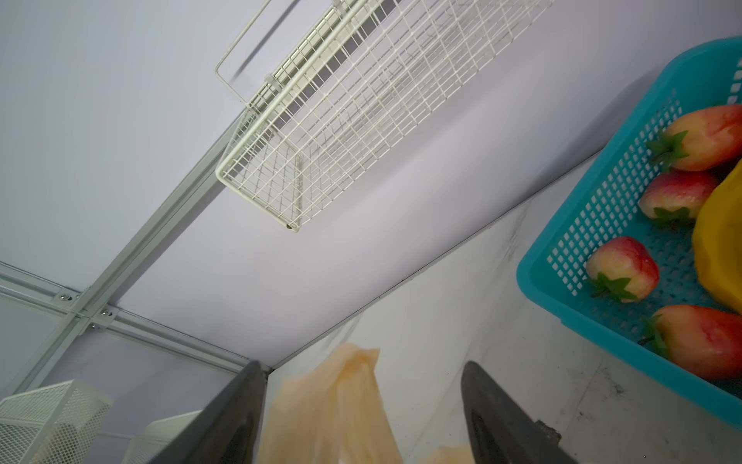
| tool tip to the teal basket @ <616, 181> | 38.4cm |
